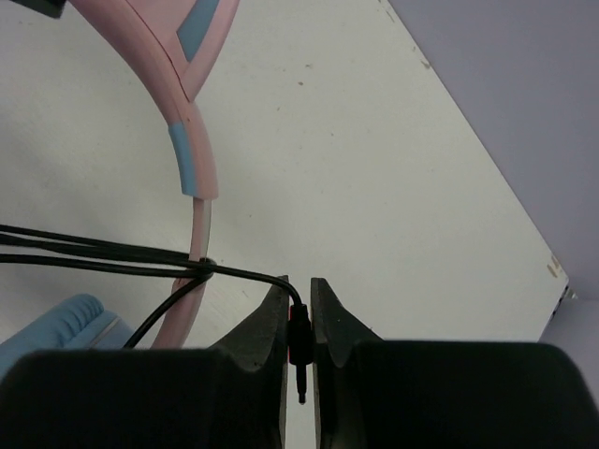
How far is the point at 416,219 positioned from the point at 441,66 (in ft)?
0.758

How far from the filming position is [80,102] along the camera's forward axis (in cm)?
33.2

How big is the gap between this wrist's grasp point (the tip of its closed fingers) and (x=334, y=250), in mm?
287

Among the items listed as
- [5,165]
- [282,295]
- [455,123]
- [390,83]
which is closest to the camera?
[282,295]

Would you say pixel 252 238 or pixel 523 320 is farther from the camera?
pixel 523 320

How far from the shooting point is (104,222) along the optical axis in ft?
1.082

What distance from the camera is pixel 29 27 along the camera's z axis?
321mm

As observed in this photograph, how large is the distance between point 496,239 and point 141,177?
19.81 inches

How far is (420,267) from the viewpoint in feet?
1.605

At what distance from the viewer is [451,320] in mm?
504

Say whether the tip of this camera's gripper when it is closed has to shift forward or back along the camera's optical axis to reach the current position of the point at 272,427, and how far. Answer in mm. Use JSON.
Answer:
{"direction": "back", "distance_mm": 89}

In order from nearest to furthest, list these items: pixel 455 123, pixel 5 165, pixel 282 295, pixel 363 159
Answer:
pixel 282 295, pixel 5 165, pixel 363 159, pixel 455 123

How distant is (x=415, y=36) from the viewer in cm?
52.7

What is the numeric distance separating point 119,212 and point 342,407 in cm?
33.6

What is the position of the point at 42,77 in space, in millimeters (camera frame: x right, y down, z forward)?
(-231, -132, 321)

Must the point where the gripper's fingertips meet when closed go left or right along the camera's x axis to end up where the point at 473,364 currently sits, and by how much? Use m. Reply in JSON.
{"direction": "right", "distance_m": 0.017}

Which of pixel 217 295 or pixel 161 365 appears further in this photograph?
pixel 217 295

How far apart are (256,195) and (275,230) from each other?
0.043 meters

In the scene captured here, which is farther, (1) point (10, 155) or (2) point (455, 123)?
(2) point (455, 123)

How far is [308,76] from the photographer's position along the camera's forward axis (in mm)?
444

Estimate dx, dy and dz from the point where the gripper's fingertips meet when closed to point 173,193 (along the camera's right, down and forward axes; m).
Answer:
(-0.126, -0.057, 0.211)

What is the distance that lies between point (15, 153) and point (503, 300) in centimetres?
62.3

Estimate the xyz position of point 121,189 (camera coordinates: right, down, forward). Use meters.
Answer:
(-0.170, -0.035, 0.339)

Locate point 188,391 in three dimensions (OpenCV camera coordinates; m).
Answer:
(-0.010, 0.014, 0.032)

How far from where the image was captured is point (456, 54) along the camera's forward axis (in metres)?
0.507

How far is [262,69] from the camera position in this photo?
0.417 m

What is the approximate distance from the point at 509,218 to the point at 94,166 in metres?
0.576
